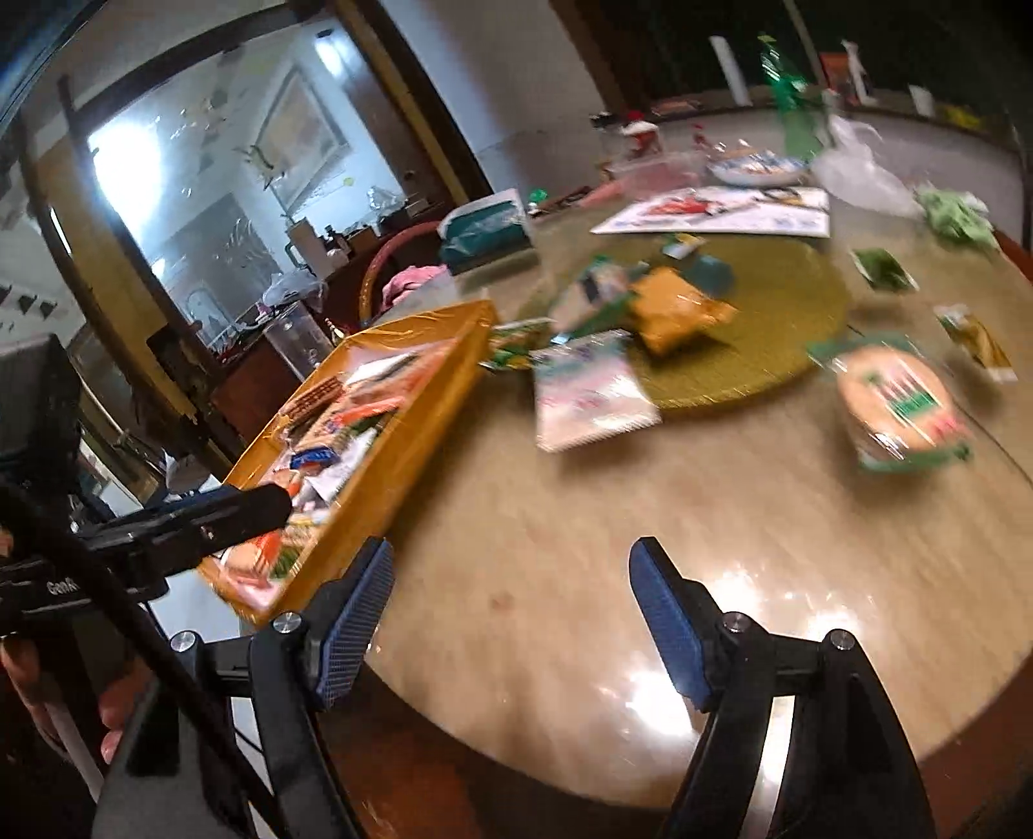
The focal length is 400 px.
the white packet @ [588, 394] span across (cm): 6.3
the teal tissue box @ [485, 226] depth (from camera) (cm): 53.3
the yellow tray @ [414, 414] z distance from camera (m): 0.257
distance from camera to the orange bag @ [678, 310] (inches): 9.5
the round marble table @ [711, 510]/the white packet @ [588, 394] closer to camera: round marble table
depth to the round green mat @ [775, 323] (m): 0.237
